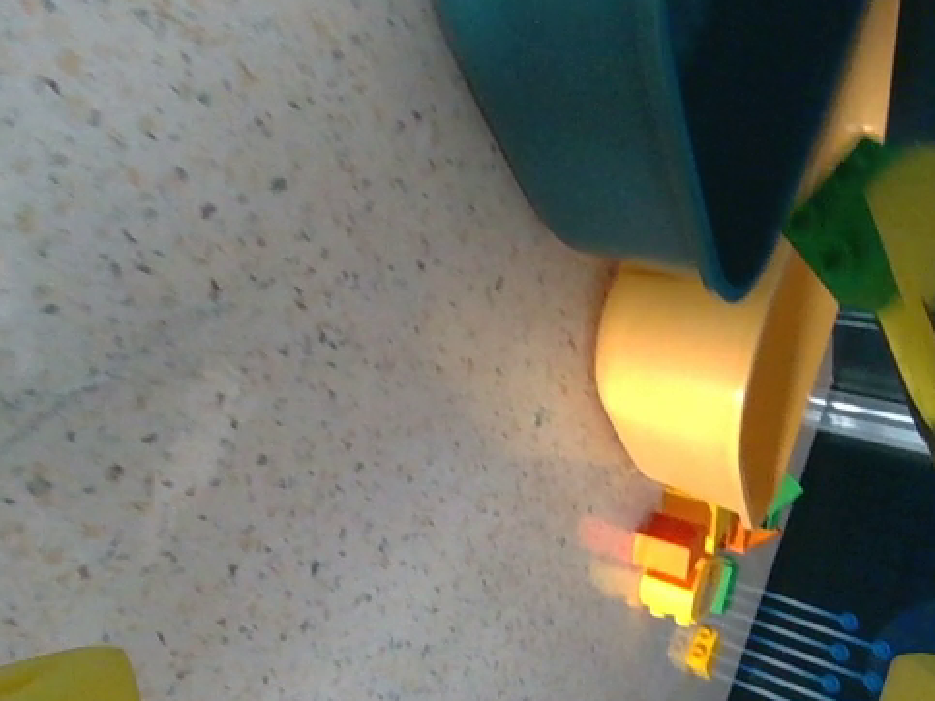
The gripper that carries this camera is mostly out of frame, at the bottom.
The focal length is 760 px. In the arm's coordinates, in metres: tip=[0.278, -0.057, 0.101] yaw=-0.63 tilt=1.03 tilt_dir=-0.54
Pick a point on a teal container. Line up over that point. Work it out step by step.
Teal container: at (653, 84)
Where the gripper would land: (80, 497)
Offset right in the image: about 0.103 m
Offset up in the image: about 0.070 m
Image right, in the arm's axes = (cos(yaw), sin(yaw)) = (cos(-0.63), sin(-0.63)) = (0.808, -0.589)
Image up, in the arm's axes = (-sin(yaw), cos(yaw)) = (0.589, 0.808)
Move = offset right * image right + offset up * image up = 0.103 * (0.808, -0.589) + 0.070 * (0.589, 0.808) = (0.124, -0.004) m
Goal = tip + move = (0.278, -0.057) + (0.124, -0.004) = (0.402, -0.061) m
Length of the move = sqrt(0.124^2 + (-0.004)^2) = 0.124 m
Lined up before the move (within 0.02 m)? 0.124 >= 0.02, so no
